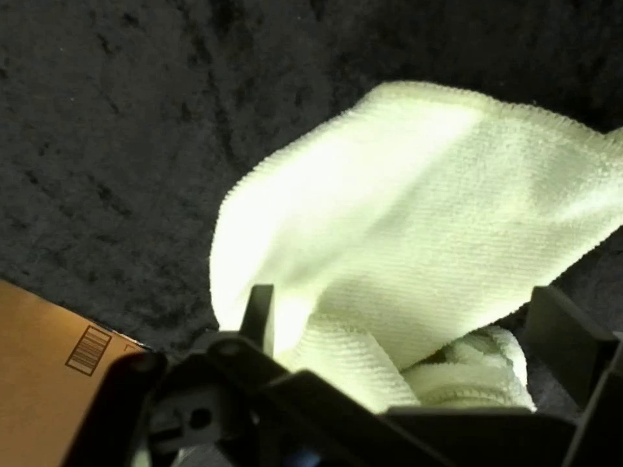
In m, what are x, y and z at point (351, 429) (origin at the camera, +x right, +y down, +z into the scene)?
(0.007, 0.034, 0.082)

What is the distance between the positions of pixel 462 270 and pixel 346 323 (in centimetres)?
5.1

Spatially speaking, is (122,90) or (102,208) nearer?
(122,90)

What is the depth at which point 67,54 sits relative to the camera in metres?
0.178

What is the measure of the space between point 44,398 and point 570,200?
653mm

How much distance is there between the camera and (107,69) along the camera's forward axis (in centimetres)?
18.1

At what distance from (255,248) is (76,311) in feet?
0.392

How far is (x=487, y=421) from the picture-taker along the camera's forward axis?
3.63 inches

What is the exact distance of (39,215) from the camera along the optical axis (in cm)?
21.7

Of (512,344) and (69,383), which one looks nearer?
(512,344)

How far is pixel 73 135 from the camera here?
19.6cm

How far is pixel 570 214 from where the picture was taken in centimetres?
17.0

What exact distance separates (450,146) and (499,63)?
38 millimetres

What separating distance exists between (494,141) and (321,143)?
0.192ft

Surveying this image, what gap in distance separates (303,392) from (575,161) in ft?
0.406

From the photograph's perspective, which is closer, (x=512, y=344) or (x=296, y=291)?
(x=296, y=291)

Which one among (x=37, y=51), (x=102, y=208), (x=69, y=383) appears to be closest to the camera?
(x=37, y=51)

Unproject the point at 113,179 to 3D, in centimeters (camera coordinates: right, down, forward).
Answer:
(-8.5, -2.3, 20.6)

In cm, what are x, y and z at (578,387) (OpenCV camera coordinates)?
(7.4, 4.3, 13.1)

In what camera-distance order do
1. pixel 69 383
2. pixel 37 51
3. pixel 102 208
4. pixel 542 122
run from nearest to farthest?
1. pixel 542 122
2. pixel 37 51
3. pixel 102 208
4. pixel 69 383

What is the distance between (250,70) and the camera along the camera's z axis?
178mm

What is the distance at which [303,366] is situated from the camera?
19.1cm

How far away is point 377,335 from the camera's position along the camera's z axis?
0.201 metres
